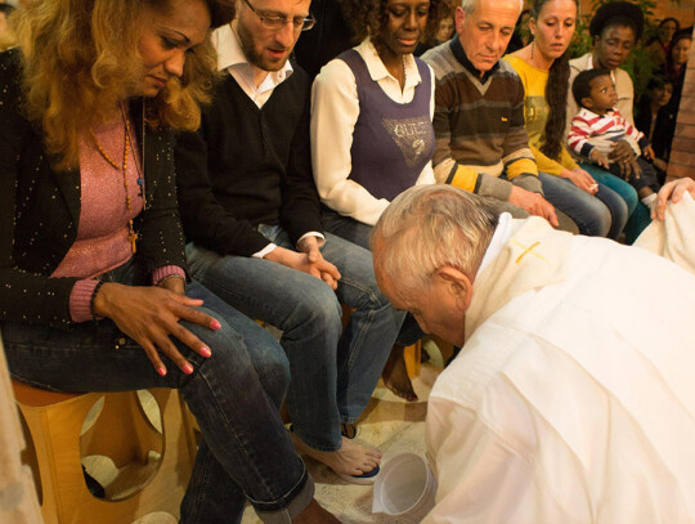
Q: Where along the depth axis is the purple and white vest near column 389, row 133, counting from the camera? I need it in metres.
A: 2.842 m
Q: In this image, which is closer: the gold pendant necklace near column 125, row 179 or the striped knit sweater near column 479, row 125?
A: the gold pendant necklace
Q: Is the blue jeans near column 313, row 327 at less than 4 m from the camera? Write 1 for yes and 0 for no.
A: 1
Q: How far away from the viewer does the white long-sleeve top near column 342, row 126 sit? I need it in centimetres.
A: 275.8 cm
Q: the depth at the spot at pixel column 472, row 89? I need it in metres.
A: 3.155 m
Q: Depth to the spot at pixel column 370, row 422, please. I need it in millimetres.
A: 2861 mm
